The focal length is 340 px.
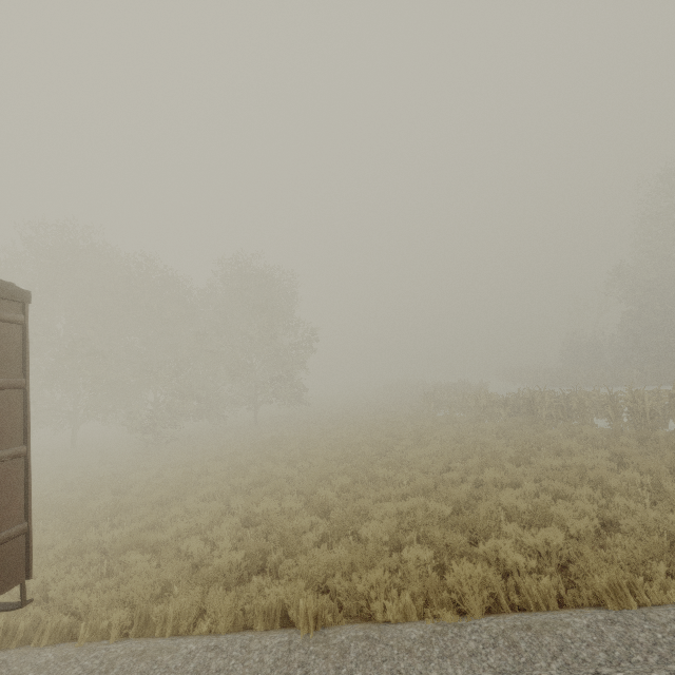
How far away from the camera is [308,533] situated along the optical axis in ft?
26.2

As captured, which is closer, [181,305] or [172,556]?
[172,556]

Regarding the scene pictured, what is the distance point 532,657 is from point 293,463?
1135cm

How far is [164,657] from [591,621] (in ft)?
17.7

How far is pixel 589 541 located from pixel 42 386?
28.7 meters

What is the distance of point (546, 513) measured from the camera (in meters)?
7.08

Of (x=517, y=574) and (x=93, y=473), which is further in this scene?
(x=93, y=473)

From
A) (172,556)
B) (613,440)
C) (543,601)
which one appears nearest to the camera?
(543,601)

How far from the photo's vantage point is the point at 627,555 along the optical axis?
5.43 metres

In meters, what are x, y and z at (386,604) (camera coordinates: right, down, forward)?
(0.71, 3.87, 4.88)

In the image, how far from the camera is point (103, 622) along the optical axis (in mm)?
5387

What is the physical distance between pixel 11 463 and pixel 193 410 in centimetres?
2320

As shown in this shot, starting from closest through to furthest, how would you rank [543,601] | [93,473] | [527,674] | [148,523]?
[527,674]
[543,601]
[148,523]
[93,473]

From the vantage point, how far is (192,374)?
26.8m

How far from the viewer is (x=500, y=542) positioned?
584 centimetres

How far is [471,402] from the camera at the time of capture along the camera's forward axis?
71.3 feet

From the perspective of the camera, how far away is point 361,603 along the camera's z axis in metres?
5.05

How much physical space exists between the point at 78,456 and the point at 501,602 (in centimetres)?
2715

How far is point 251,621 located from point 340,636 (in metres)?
1.76

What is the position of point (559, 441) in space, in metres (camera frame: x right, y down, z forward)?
(8.59, 4.02, 13.06)

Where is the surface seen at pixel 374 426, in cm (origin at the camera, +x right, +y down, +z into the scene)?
(219, 521, 1972)

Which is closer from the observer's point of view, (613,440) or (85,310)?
(613,440)

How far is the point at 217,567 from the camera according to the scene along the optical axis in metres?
6.39
